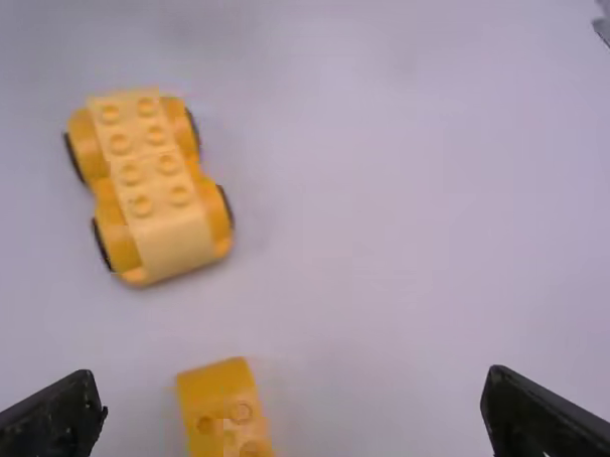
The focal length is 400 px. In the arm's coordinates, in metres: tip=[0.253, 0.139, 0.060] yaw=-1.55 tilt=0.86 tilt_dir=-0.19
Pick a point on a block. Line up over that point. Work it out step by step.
Block: pixel (225, 423)
Spot straight below the gripper: (251, 397)
Offset right in the picture ≈ -0.010 m
Offset up in the picture ≈ -0.009 m
Picture right, in the arm's axes = (cos(yaw), sin(yaw)) = (cos(-1.55), sin(-1.55)) = (0.021, -1.000)
Picture up, in the arm's axes = (-sin(yaw), cos(yaw)) = (1.000, 0.021)
Move = offset right · picture right + offset up · picture up = -0.010 · (0.021, -1.000) + (-0.009) · (1.000, 0.021) = (-0.009, 0.010) m
Goal = tip + move = (0.253, 0.139) + (-0.009, 0.010) = (0.244, 0.149) m
Length of the move = √((-0.009)² + 0.010²) = 0.013 m
Already lined up (within 0.02 m)? 0.013 < 0.02, so yes
